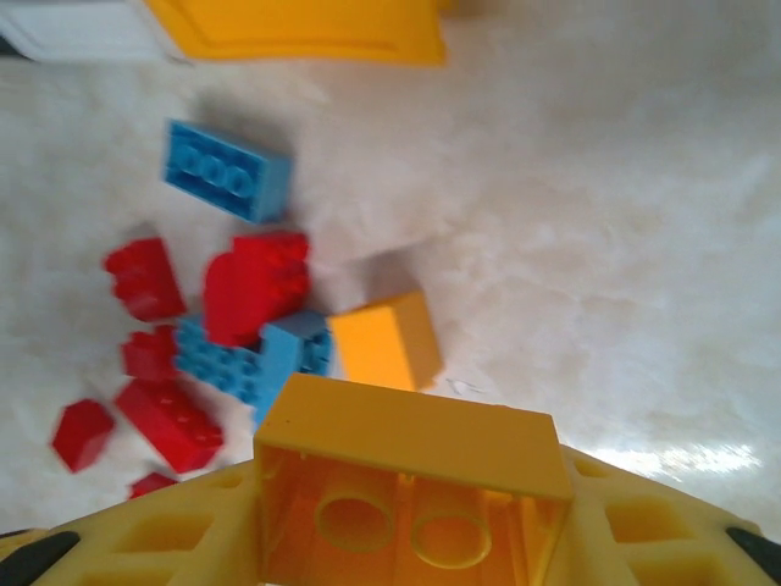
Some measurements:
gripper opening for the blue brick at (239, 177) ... 0.033 meters
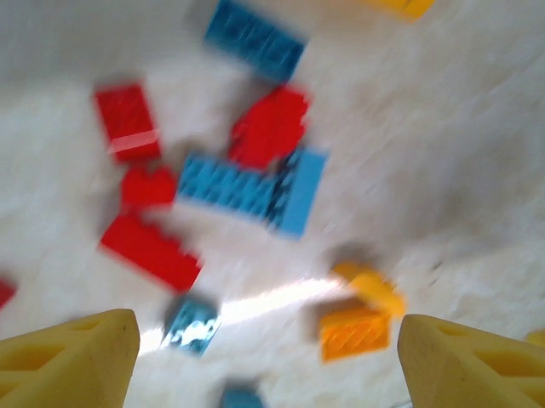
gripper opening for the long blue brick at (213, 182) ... 0.031 meters
